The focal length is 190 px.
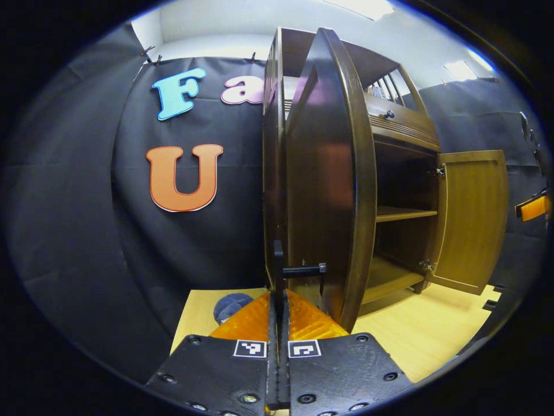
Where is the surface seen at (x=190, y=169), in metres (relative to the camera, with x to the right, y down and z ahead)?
(-0.333, -0.170, 0.640)

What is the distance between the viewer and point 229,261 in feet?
2.29

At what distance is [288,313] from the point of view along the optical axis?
10.0cm

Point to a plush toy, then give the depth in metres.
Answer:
(231,305), 0.272 metres

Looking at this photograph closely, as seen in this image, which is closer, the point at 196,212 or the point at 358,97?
the point at 358,97

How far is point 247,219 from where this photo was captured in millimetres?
707

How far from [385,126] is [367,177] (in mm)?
368

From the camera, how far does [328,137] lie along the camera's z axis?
14.7 centimetres

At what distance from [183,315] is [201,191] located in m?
0.50

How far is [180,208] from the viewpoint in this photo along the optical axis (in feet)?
2.08

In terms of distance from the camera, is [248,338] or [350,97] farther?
[350,97]

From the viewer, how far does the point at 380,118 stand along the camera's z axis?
1.130 feet

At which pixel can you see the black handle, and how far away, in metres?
[295, 270], 0.134 metres

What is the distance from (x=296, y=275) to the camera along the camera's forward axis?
0.439 feet

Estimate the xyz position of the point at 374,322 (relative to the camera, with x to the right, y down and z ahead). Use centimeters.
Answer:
(28.0, 37.5, 38.3)

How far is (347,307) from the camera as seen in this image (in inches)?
4.45

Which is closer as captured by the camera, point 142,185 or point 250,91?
point 142,185

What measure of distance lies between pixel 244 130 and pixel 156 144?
37.2 centimetres

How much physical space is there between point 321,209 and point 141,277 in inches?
32.00
